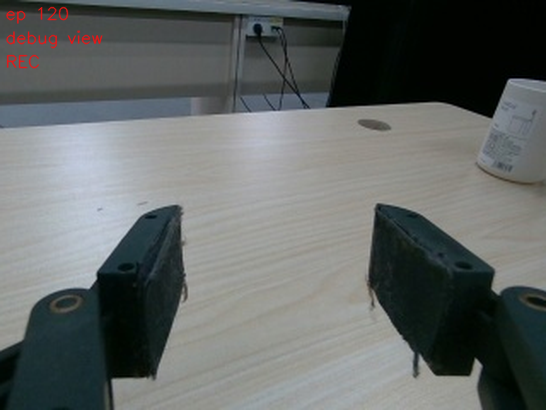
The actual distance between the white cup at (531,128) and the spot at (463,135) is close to 7 in.
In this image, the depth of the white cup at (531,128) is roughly 15 in.
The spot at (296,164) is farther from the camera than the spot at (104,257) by 6 in.
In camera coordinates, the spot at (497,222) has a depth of 13 in.
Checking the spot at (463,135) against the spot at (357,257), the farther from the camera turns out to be the spot at (463,135).
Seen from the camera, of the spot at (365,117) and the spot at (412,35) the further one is the spot at (412,35).
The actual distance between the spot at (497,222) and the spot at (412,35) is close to 44 in.
